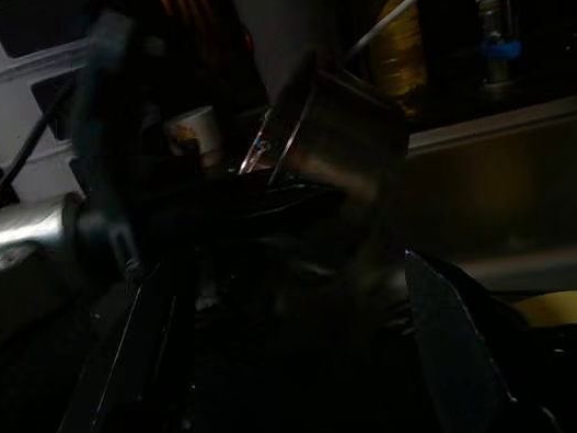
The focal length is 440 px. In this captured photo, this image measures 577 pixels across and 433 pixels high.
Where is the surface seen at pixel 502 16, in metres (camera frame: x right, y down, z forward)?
(0.241, -0.226, 0.512)

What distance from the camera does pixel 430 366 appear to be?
93 millimetres

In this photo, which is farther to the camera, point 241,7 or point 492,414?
point 241,7

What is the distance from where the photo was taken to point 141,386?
65 millimetres

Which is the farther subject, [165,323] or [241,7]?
[241,7]

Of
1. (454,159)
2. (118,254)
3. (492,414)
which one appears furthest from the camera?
(454,159)

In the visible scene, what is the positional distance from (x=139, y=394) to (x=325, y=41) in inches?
21.42

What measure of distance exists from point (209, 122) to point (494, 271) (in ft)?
1.424

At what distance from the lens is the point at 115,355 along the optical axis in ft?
0.235

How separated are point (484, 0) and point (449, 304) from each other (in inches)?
21.58

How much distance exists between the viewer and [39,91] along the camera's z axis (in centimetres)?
51.4

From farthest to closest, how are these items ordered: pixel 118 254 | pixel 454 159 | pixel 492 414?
pixel 454 159 > pixel 118 254 > pixel 492 414

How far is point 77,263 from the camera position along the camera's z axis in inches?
7.79

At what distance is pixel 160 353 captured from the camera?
0.069 m

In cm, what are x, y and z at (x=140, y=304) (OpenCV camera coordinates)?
(-2.7, 1.6, 8.1)

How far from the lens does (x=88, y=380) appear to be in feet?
0.226

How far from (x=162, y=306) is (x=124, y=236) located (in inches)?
4.33

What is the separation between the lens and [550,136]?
518 millimetres

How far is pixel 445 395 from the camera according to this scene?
86 millimetres

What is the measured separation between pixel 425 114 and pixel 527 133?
12.0 centimetres

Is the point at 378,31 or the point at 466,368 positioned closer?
the point at 466,368

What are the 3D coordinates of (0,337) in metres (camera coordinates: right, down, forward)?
(-0.122, 0.051, 0.185)

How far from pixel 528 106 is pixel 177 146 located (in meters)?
0.461
